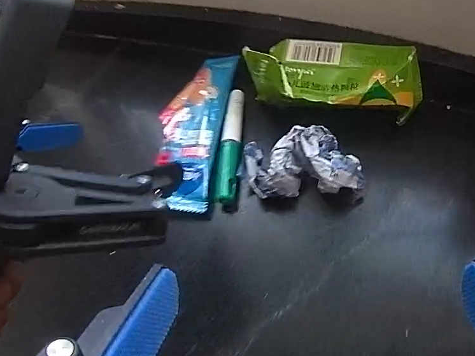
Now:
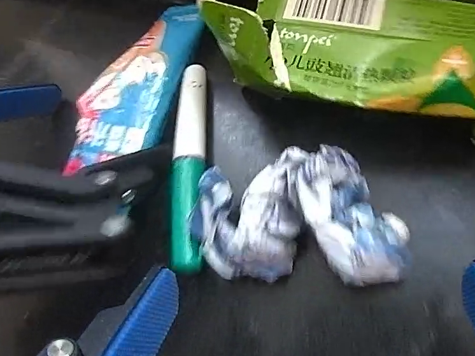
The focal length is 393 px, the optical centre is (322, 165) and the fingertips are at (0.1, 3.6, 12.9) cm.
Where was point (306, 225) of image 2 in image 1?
[306, 164]
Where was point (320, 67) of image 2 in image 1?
[308, 85]
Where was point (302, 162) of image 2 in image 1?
[302, 130]
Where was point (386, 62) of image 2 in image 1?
[343, 80]
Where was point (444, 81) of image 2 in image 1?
[373, 87]
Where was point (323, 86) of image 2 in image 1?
[310, 95]
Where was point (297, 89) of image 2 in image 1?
[297, 97]
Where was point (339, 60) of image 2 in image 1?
[318, 81]
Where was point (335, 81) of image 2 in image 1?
[316, 92]
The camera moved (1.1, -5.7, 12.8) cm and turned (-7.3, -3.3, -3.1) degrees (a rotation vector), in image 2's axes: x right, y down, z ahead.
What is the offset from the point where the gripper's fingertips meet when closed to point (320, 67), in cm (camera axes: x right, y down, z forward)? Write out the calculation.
Same point in image 1: (308, 85)
Lens distortion: small
With the camera's turn undone = (308, 85) rotated by (7.3, 3.3, 3.1) degrees = (336, 31)
Disparity in y = 31 - 67 = -36 px
Pixels from centre = 31 - 165 = -134 px
Depth = (focal length × move down - pixels from centre × move ahead) / disparity = (393 × (-5.7) - (-134) × 12.8) / (-36) = (-2240.1 - (-1715.2)) / (-36) = -524.9 / (-36) = 14.6 cm
Right of the camera = (x - centre x) × depth / focal length = (320 - 322) × 14.6 / 393 = -0.1 cm
Down from the camera = (y - centre y) × depth / focal length = (67 - 165) × 14.6 / 393 = -3.6 cm
From the fingertips = (right, down, depth) - fingertips = (-0.1, -3.6, 14.6) - (0.1, 3.6, 12.9) = (-0.2, -7.2, 1.7) cm
Is that point where the fingertips would close? no
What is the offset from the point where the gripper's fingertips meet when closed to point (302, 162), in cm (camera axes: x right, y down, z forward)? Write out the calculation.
Same point in image 1: (302, 130)
Lens distortion: small
With the camera's turn undone = (302, 130) rotated by (7.3, 3.3, 3.1) degrees = (328, 78)
Disparity in y = 78 - 162 = -84 px
Pixels from centre = 78 - 165 = -87 px
Depth = (focal length × move down - pixels from centre × move ahead) / disparity = (393 × (-5.7) - (-87) × 12.8) / (-84) = (-2240.1 - (-1113.6)) / (-84) = -1126.5 / (-84) = 13.4 cm
Right of the camera = (x - centre x) × depth / focal length = (302 - 322) × 13.4 / 393 = -0.7 cm
Down from the camera = (y - centre y) × depth / focal length = (162 - 165) × 13.4 / 393 = -0.1 cm
From the fingertips = (right, down, depth) - fingertips = (-0.7, -0.1, 13.4) - (0.1, 3.6, 12.9) = (-0.8, -3.7, 0.5) cm
Is that point where the fingertips would close? no
